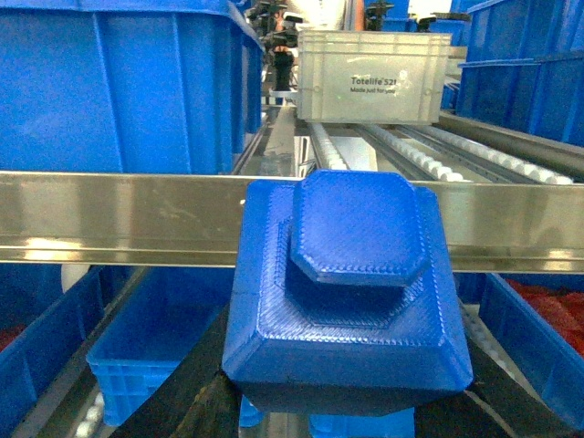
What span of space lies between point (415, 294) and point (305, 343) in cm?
2.2

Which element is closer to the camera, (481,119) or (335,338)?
(335,338)

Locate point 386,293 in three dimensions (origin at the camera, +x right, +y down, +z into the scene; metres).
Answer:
(0.015, 0.011, 0.065)

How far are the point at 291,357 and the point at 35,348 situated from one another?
0.877 m

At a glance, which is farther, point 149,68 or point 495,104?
point 495,104

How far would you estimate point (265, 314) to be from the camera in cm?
6.2

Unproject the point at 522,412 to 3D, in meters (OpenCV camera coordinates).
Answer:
(0.036, 0.030, 0.060)

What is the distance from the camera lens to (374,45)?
2.991ft

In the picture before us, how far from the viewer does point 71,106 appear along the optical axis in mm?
326

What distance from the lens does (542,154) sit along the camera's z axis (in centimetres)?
66.3

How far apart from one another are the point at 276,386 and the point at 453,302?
36mm

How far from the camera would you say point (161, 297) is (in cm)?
99.4

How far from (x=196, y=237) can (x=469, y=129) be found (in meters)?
0.779

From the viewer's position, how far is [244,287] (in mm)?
67

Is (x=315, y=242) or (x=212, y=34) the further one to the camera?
(x=212, y=34)

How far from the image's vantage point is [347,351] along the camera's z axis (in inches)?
2.46

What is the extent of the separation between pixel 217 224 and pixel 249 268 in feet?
0.988

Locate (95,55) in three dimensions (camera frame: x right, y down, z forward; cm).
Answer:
(-17.3, -14.7, 30.9)

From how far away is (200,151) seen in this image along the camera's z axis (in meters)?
0.349

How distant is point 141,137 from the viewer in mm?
340

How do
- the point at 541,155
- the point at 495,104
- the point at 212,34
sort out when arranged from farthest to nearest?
the point at 495,104 > the point at 541,155 > the point at 212,34

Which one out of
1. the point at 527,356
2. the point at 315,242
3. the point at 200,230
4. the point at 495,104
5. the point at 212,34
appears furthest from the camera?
the point at 495,104
